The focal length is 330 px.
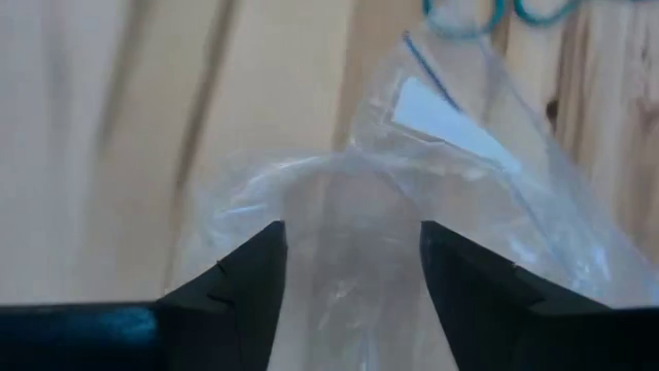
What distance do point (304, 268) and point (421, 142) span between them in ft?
0.227

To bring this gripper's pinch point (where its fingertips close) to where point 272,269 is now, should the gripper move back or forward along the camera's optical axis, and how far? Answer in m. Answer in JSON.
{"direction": "back", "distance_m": 0.030}

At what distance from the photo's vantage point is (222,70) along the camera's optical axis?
5.13 inches

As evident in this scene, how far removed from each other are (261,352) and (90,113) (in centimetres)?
11.0

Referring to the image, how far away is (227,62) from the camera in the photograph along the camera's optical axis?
131mm

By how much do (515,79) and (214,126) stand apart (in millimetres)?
128

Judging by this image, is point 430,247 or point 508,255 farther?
point 508,255

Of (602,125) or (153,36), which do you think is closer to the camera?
(153,36)

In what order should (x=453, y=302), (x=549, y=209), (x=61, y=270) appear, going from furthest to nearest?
(x=549, y=209)
(x=61, y=270)
(x=453, y=302)

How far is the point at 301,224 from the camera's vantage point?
13.1 centimetres

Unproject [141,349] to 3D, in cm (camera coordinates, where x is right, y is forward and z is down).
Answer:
(-2.1, 3.6, 1.8)

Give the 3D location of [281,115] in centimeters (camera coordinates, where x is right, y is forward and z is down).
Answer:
(-1.9, 13.2, -2.7)

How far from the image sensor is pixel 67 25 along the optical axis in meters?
0.125

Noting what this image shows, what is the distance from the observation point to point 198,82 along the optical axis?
0.423 feet

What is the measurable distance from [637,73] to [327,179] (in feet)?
0.495

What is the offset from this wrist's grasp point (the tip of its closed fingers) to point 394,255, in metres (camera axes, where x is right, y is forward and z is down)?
(0.016, 0.025, 0.010)

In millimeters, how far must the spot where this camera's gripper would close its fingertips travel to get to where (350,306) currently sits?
37

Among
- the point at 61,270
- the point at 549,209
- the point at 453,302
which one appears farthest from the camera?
the point at 549,209

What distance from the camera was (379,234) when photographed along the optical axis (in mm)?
134

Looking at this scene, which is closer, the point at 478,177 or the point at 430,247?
the point at 430,247

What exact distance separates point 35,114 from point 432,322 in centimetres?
17.1

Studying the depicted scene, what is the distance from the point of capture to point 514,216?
0.462 feet

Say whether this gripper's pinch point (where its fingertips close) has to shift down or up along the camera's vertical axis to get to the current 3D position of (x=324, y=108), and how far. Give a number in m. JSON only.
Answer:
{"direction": "up", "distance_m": 0.049}

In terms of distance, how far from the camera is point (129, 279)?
122mm

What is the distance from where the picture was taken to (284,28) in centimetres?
13.4

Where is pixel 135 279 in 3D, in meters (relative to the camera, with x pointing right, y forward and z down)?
(-0.071, 0.122, 0.035)

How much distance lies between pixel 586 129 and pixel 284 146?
133 millimetres
